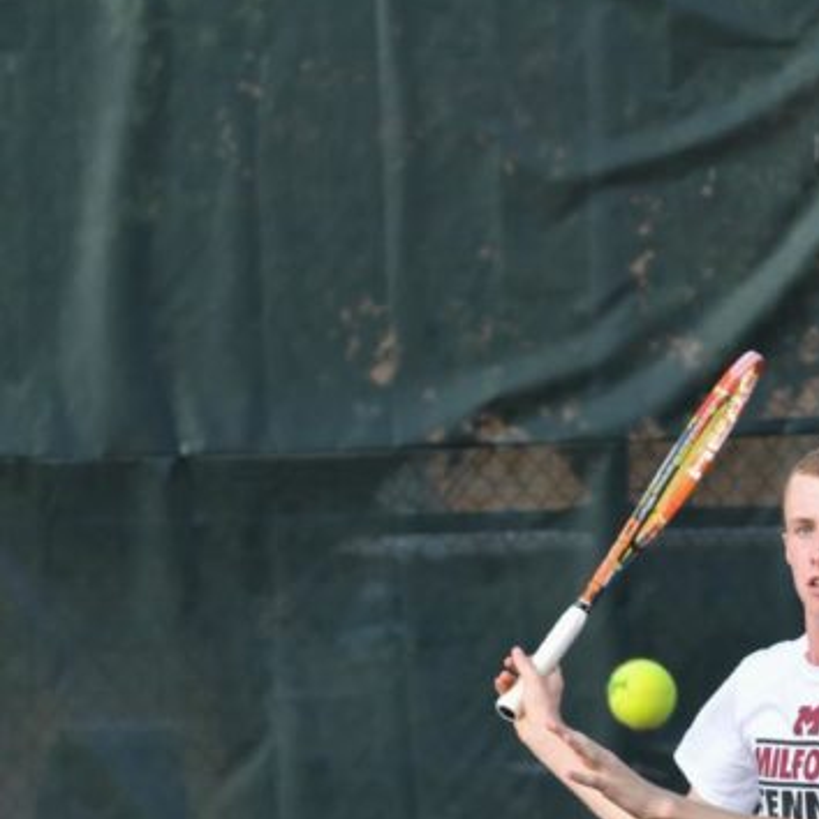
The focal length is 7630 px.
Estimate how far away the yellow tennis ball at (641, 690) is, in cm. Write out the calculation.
Endpoints: (641, 657), (641, 733)
Actual span ≈ 10.6 cm
Apparent span = 733 − 657 = 76 px
Depth = focal length × actual span / apparent span = 7630 × 10.6 / 76 = 1064.2 cm
